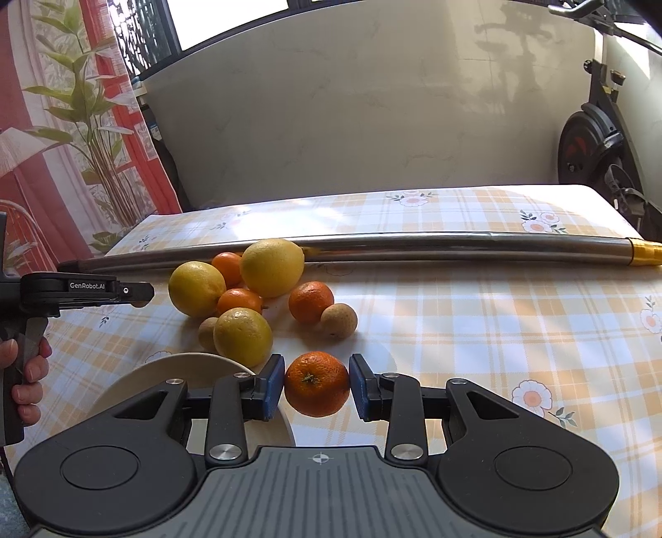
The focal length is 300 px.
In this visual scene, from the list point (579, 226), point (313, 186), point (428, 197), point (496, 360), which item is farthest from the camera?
point (313, 186)

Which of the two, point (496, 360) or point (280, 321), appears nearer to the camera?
point (496, 360)

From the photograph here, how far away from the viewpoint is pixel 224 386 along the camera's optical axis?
89 millimetres

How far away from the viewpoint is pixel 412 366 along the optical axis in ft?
0.686

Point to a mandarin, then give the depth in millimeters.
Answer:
(311, 302), 249 millimeters

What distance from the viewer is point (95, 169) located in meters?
0.733

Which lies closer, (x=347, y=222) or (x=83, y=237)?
(x=347, y=222)

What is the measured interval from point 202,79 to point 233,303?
1532mm

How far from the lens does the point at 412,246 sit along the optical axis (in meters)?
0.282

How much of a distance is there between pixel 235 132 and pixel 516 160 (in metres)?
1.378

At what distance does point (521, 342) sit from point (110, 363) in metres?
0.397

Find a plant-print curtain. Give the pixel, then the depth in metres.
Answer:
(82,123), 0.641 metres

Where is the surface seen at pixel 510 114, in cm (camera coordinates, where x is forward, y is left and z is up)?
(98.5, -84.0, 75.5)

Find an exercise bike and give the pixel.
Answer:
[595,136]

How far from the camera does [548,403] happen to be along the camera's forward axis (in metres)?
0.152

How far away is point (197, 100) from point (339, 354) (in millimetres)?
1627

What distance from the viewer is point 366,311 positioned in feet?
0.860

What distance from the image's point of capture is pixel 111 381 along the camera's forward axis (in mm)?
259

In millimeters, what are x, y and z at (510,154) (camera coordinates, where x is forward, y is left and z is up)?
(1098, -875, 608)

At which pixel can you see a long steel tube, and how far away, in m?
(455, 245), 0.268 m

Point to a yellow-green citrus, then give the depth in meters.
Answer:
(243, 338), 0.222 meters

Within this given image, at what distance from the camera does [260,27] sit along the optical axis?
3.296ft

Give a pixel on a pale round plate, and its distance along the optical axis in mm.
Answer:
(194, 363), 225 mm
